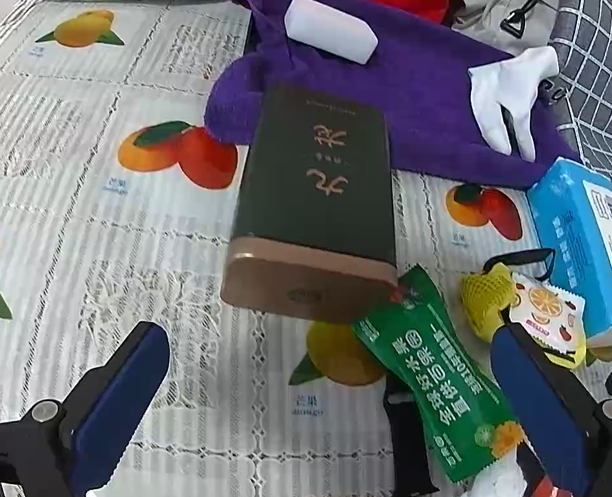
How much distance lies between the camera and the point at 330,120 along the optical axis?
217mm

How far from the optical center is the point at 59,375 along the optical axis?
0.171m

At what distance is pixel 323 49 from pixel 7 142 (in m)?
0.282

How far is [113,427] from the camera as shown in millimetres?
78

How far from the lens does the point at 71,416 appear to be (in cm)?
6.9

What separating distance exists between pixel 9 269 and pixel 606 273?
40.3 centimetres

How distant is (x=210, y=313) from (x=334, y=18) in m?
0.277

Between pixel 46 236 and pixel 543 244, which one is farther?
pixel 543 244

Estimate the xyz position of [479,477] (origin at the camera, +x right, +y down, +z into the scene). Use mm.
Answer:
(93, 131, 180)

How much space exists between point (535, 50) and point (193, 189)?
345 mm

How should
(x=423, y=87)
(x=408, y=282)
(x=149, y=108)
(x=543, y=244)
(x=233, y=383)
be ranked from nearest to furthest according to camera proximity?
(x=233, y=383) → (x=408, y=282) → (x=149, y=108) → (x=543, y=244) → (x=423, y=87)

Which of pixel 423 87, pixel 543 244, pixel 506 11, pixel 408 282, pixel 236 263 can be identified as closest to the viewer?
pixel 236 263

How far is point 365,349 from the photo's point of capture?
226mm

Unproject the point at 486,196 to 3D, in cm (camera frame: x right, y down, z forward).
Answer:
(15.7, -4.3, 32.0)

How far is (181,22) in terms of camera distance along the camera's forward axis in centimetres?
32.2

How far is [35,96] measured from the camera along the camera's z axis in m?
0.241

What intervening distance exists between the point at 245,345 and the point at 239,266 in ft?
0.186

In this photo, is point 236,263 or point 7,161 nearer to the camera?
point 236,263

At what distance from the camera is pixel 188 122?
0.877ft

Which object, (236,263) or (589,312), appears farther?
(589,312)

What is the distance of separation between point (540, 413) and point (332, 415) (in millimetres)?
140

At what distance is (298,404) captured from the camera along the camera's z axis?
0.659ft

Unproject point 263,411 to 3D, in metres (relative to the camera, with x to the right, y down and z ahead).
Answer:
(-0.023, 0.085, 0.194)
